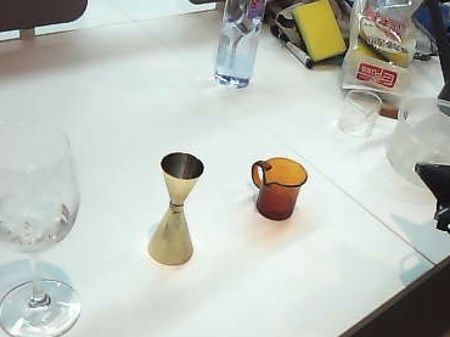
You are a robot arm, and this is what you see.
Input: What would you say the width of the yellow sponge at (x=316, y=22) is? Round it. Write numbers in words.
Output: seven centimetres
Input: Give the true size of the yellow sponge at (x=316, y=22) along its longest axis. Round it. Write numbers in words.
Output: ten centimetres
Input: whats closer to the camera the jigger at (x=170, y=246) or the snack bag at (x=381, y=49)
Output: the jigger
